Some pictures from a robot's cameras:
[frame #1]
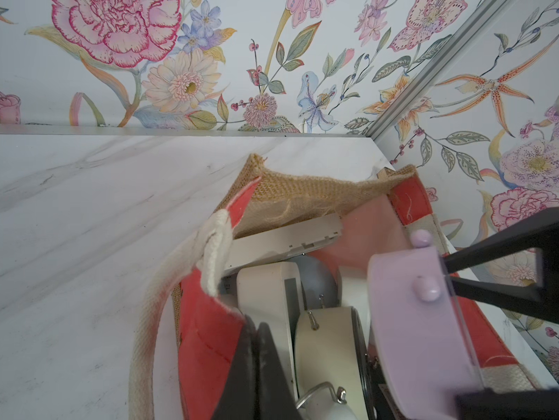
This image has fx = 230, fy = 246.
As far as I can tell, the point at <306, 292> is 9.1 inches from the camera.
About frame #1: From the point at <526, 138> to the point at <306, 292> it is 27.0 inches.
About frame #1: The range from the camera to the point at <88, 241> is 11.0 inches.
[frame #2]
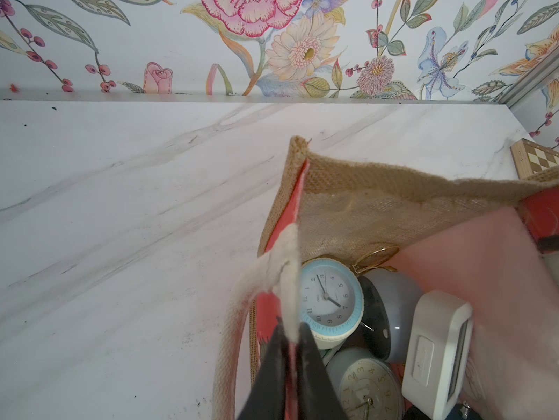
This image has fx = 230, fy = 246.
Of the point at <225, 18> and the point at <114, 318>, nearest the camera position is the point at <114, 318>.
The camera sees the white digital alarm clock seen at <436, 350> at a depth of 6.5 inches.
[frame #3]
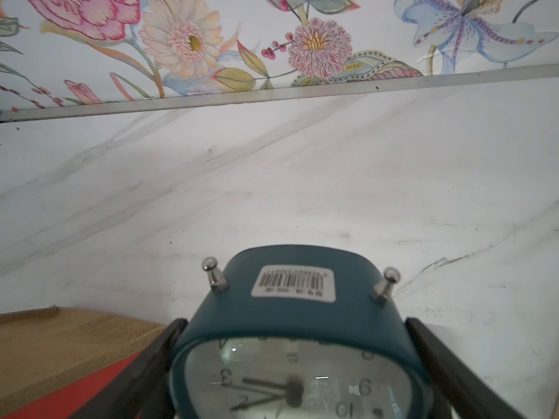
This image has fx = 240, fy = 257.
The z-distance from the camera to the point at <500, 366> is 8.6 inches.
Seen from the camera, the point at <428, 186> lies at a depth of 10.6 inches.
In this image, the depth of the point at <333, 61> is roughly 12.8 inches.
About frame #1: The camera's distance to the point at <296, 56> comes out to 18.9 inches.
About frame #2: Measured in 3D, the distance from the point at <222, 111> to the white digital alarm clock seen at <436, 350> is 17.0 inches.
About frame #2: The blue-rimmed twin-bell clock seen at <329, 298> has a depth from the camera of 9.8 inches.
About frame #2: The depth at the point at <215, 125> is 16.3 inches.
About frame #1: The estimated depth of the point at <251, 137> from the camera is 21.0 inches.
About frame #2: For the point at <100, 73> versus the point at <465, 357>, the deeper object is the point at <100, 73>.
